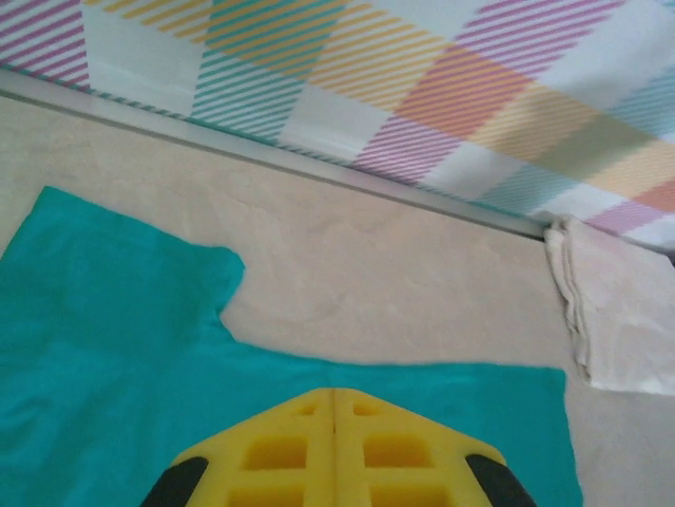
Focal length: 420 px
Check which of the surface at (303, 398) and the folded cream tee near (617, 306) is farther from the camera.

the folded cream tee near (617, 306)

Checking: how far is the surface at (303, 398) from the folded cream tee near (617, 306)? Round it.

60 centimetres

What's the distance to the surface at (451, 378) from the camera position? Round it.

41 centimetres

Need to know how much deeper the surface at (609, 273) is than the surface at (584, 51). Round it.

23 centimetres

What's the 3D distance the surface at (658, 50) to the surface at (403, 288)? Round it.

29 centimetres

